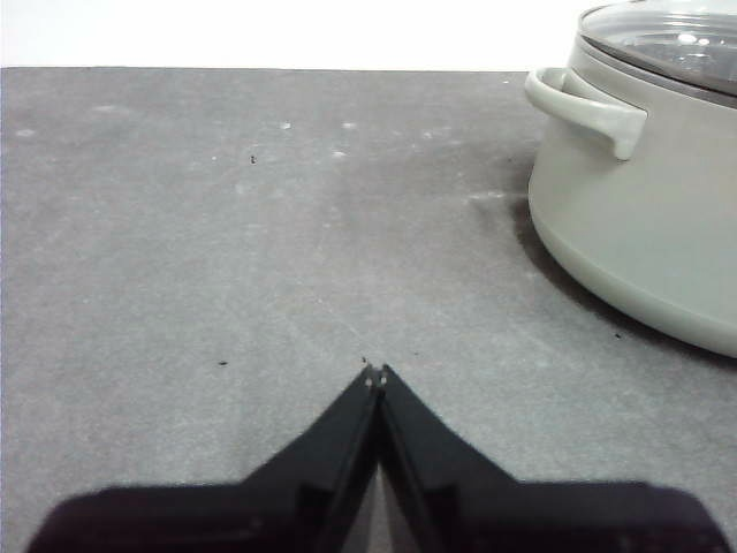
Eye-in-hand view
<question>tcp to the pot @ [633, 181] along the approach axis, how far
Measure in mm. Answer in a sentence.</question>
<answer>The remaining forward travel before the fingers are even with the pot @ [633, 181] is 143 millimetres.</answer>
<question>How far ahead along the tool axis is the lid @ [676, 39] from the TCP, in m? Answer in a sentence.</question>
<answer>To be level with the lid @ [676, 39], the gripper must still advance 0.282 metres.</answer>
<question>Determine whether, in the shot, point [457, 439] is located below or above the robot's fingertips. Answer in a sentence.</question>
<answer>In the shot, point [457, 439] is below the robot's fingertips.</answer>
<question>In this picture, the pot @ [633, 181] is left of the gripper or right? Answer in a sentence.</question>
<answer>The lateral correction needed for the pot @ [633, 181] is to the right.</answer>
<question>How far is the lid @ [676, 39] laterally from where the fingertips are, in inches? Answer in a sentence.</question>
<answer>Relative to the jaws, the side-to-side position of the lid @ [676, 39] is 8.2 inches to the right.</answer>
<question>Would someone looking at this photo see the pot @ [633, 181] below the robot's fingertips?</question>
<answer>No.</answer>
